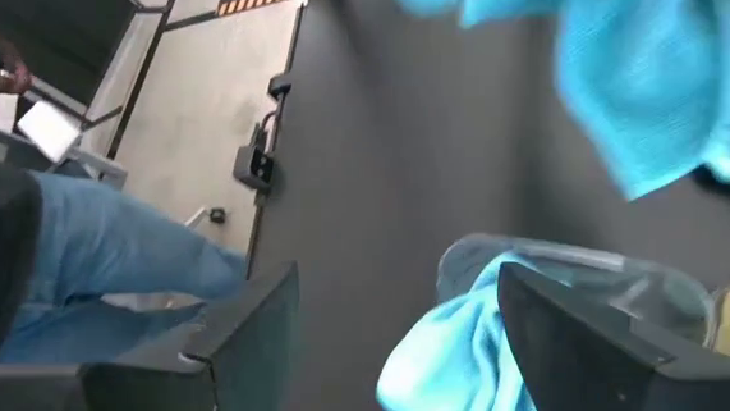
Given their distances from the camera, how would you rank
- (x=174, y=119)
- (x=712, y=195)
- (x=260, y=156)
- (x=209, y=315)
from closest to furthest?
(x=209, y=315)
(x=712, y=195)
(x=260, y=156)
(x=174, y=119)

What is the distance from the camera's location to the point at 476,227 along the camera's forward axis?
1.388 feet

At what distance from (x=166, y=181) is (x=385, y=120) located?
1.61 metres

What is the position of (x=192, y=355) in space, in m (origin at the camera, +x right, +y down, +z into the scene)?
(-0.025, 0.021, 0.059)

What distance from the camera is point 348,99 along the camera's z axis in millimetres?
554

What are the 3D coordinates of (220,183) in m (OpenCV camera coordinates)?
(-0.597, -0.089, 1.706)

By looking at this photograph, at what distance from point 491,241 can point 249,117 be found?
1641 millimetres

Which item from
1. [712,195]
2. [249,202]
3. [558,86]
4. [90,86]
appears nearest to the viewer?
[712,195]

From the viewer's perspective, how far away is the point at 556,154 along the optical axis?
1.387ft

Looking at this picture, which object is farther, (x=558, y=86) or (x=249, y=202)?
(x=249, y=202)

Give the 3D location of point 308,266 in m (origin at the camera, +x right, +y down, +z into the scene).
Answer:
(-0.065, 0.070, 0.476)

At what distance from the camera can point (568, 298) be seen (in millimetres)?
83

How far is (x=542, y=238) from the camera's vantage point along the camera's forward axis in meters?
0.40

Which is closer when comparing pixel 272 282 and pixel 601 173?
pixel 272 282

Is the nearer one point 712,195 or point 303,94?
point 712,195

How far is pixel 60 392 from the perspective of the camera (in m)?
0.04

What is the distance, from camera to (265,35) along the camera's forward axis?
198.4cm

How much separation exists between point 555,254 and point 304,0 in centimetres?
57.5

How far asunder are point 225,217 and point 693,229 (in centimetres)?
152.1

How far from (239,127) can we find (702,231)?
5.592 feet

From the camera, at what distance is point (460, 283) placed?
0.33 m

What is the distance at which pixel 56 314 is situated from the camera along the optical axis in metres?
0.74
